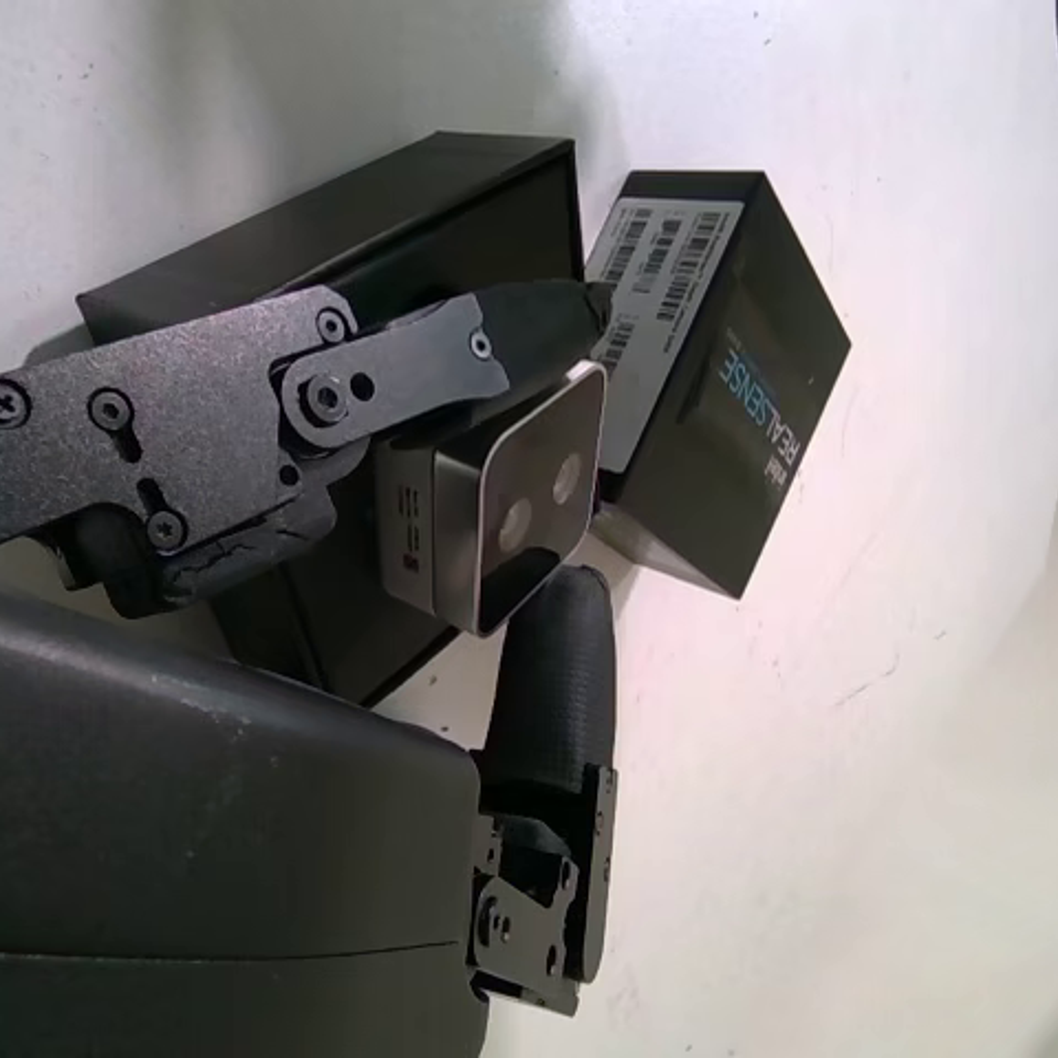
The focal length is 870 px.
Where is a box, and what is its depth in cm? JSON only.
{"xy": [724, 351], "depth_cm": 22.7}
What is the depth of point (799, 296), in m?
0.247
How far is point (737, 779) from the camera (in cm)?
41.4
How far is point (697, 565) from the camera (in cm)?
25.1
